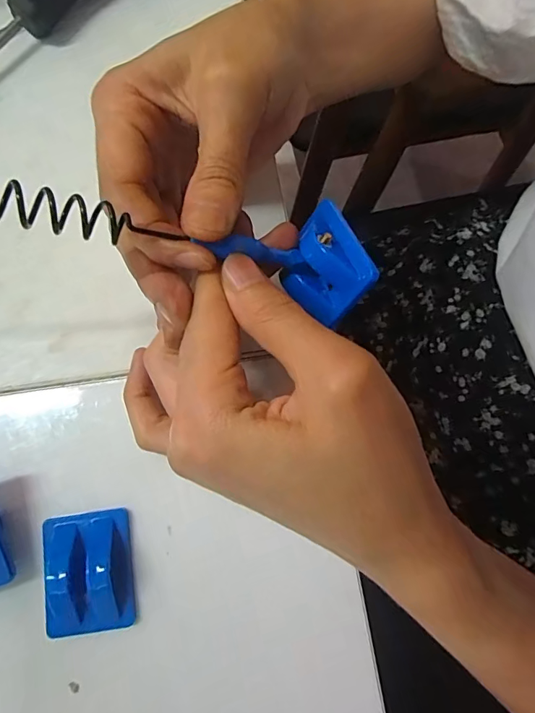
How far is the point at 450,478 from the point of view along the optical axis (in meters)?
0.404

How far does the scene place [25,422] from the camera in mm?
187

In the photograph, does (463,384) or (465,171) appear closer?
(463,384)

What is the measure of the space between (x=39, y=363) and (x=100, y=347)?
28mm

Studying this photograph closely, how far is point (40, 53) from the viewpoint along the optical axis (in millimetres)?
229

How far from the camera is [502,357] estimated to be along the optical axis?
1.161 feet

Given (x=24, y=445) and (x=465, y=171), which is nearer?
(x=24, y=445)

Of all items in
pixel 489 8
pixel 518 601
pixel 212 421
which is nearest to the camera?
pixel 212 421

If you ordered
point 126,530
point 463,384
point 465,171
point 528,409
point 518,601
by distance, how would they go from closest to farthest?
point 518,601 < point 126,530 < point 528,409 < point 463,384 < point 465,171

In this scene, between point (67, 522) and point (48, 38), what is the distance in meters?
0.249

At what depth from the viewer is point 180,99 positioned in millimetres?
155

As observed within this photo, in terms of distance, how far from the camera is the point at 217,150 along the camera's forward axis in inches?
5.77

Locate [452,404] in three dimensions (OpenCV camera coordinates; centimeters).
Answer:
(15.4, 4.0, 39.1)

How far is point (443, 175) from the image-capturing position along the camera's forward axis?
1.048 metres

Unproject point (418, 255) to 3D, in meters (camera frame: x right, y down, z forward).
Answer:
(0.143, -0.098, 0.440)

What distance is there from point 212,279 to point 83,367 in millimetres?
86

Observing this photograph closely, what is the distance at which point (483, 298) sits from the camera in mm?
366

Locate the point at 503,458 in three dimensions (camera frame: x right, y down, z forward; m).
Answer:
(0.181, 0.079, 0.366)

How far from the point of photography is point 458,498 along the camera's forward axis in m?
0.402

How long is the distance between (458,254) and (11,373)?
1.162 feet

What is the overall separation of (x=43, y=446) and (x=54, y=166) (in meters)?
0.139

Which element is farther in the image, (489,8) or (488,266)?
(488,266)
